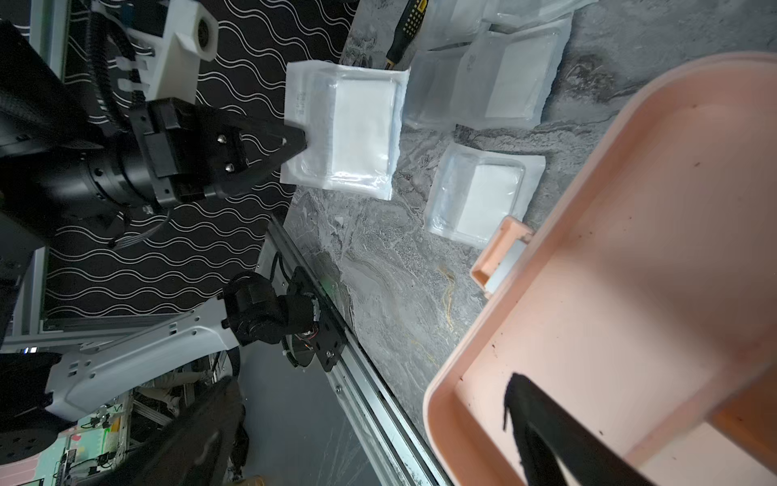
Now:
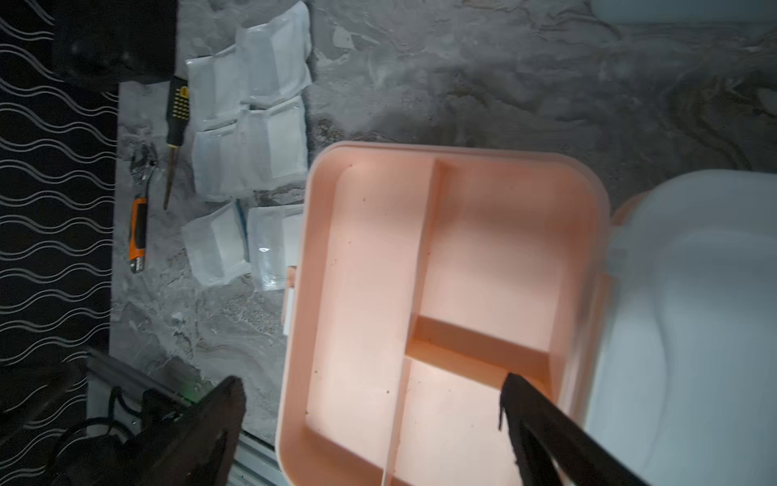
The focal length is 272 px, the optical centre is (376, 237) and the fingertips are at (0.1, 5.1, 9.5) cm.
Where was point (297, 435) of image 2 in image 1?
[446, 398]
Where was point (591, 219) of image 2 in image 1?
out of view
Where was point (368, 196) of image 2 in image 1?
[707, 161]
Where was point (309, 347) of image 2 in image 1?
[501, 318]
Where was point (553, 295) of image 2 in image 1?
out of view
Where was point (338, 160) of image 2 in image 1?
[675, 91]
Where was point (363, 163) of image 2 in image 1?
[722, 107]
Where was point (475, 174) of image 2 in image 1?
out of view
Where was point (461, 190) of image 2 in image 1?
out of view
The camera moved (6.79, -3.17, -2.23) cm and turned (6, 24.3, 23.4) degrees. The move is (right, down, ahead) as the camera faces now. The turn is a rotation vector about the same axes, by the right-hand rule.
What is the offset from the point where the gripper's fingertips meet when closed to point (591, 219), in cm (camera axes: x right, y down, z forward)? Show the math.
In image 1: out of view, so can't triangulate
Depth ≈ 12.7 cm
Right of the camera = (x - centre x) · depth / focal length = (591 - 376) · 12.7 / 272 = 10.0 cm
Down from the camera = (y - centre y) · depth / focal length = (219 - 237) · 12.7 / 272 = -0.8 cm
From the fingertips = (right, down, depth) - fingertips = (10.0, -0.8, 12.7) - (0.1, 5.1, 9.5) = (9.9, -5.9, 3.2) cm
Between the fingers? no
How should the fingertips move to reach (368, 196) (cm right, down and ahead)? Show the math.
In image 1: (707, 161)
Lens distortion: small
Corrected for the turn = (707, 161) rotated by (-6, -24.3, -23.4) degrees = (475, 139)
Shift in x = 475 - 368 = 107 px
Pixels from centre = 475 - 376 = 99 px
Depth = (focal length · move right - pixels from centre · move ahead) / shift = (272 · 6.79 - 99 · (-2.23)) / 107 = (1846.88 - (-220.77)) / 107 = 2067.65 / 107 = 19.3 cm
Right of the camera ≈ -0.6 cm
Down from the camera ≈ -2.7 cm
From the fingertips = (right, down, depth) - fingertips = (-0.6, -2.7, 19.3) - (0.1, 5.1, 9.5) = (-0.7, -7.8, 9.8) cm
Between the fingers? no
